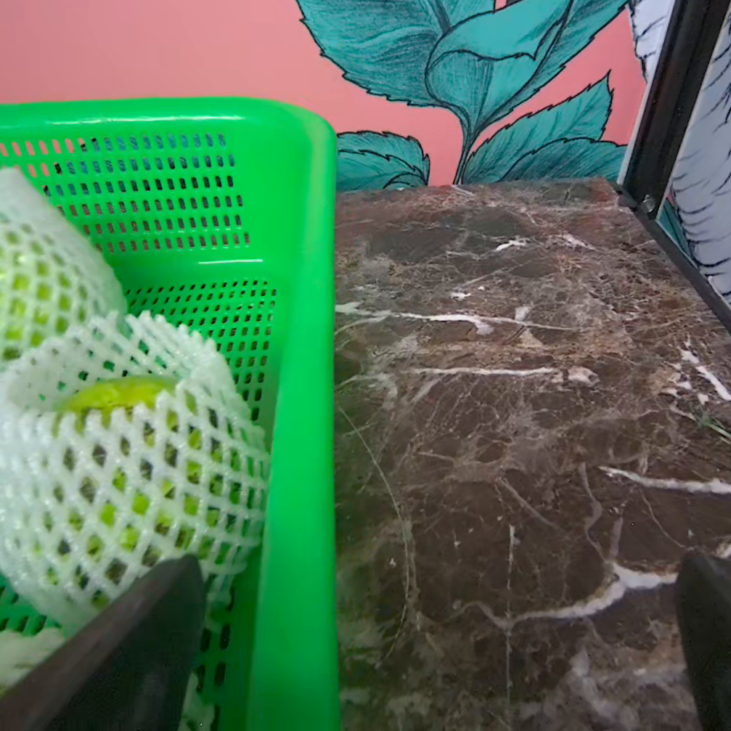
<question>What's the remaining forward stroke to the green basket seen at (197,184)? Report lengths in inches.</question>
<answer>Approximately 9.8 inches.</answer>
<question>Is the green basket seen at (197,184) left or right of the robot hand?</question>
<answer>Left, I think.</answer>
